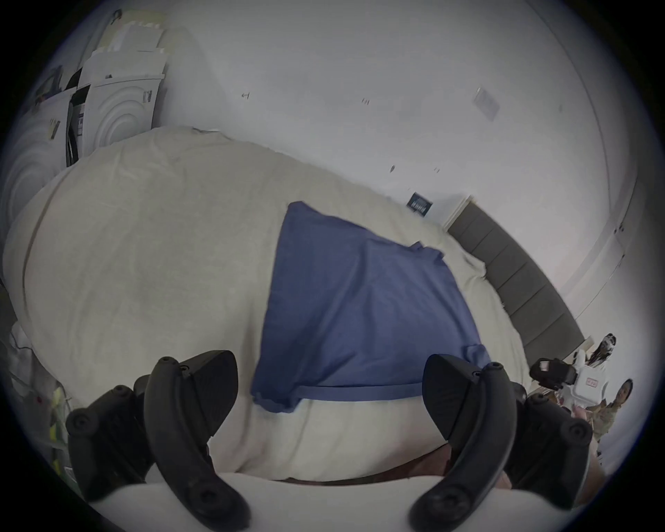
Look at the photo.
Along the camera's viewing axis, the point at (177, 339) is 18.5 centimeters out.
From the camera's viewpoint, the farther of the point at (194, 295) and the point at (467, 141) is the point at (467, 141).
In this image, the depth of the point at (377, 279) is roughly 45.2 centimeters.
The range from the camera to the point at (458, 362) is 7.0 centimeters.
